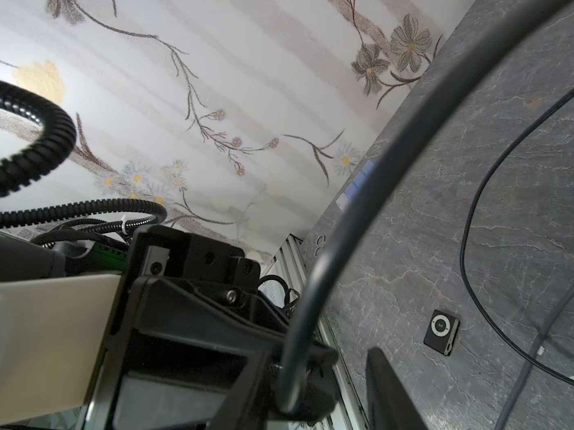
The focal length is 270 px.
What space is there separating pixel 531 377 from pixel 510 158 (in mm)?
237

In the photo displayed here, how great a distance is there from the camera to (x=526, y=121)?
0.328 meters

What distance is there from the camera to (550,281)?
24.4 centimetres

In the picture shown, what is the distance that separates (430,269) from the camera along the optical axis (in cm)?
35.7

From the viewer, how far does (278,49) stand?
0.573 metres

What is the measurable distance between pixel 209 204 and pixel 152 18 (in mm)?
356

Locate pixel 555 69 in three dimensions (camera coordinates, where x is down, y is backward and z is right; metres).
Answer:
(-0.177, -0.324, 0.351)

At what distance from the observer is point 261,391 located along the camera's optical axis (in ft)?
0.285

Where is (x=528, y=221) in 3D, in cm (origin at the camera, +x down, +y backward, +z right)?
(0.7, -27.9, 26.8)

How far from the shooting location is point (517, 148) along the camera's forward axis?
32.4 centimetres

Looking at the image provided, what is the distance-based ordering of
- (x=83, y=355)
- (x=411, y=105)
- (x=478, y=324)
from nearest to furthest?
(x=83, y=355) → (x=478, y=324) → (x=411, y=105)

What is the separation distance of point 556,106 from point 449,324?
0.915 feet

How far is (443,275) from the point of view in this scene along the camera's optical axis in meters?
0.338

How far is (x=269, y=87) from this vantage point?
0.599 metres

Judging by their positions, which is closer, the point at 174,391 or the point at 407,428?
the point at 407,428

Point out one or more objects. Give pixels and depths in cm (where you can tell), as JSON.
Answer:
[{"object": "black cable", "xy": [378, 173]}, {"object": "grey table", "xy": [572, 164], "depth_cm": 26.5}]

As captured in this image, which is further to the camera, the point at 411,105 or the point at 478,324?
the point at 411,105

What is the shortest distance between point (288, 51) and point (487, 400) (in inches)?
24.28
